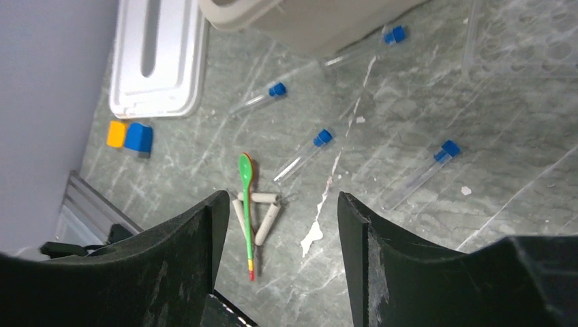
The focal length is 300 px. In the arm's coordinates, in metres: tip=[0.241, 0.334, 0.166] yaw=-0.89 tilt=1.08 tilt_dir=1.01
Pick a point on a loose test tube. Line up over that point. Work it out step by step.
Loose test tube: at (303, 157)
Where the gripper would land: (373, 199)
Error right in the image: about -0.074 m
Error up in the image: about 0.045 m
Image right, in the arm's axes = (cos(yaw), sin(yaw)) = (cos(-0.89), sin(-0.89)) = (0.629, -0.777)
Image up, in the arm's axes = (-sin(yaw), cos(yaw)) = (0.777, 0.629)
Move = error right * image right + error up * image up = -0.074 * (0.629, -0.777) + 0.045 * (0.777, 0.629) = (-0.012, 0.086) m
Target = tip + move = (0.241, 0.334) + (-0.012, 0.086) = (0.229, 0.420) m
Distance to move = sqrt((-0.012)^2 + 0.086^2) = 0.087 m
Lined up already (within 0.02 m)? 0.087 >= 0.02, so no
